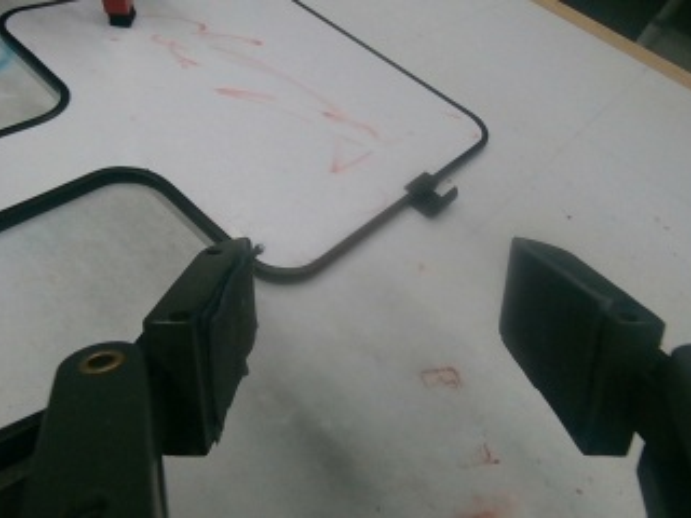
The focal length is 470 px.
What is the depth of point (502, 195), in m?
0.22
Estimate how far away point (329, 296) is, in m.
0.17
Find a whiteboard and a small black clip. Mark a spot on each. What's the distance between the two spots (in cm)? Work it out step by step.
Whiteboard: pixel (229, 106), depth ≈ 21.5 cm
Small black clip: pixel (430, 201), depth ≈ 20.5 cm
Gap in the image plane ≈ 10.1 cm
Depth gap = 21.5 - 20.5 = 1.0 cm
Straight-line distance = sqrt(gap in the image plane^2 + depth gap^2) = sqrt(10.1^2 + 1.0^2) = 10.1 cm
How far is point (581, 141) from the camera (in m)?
0.27
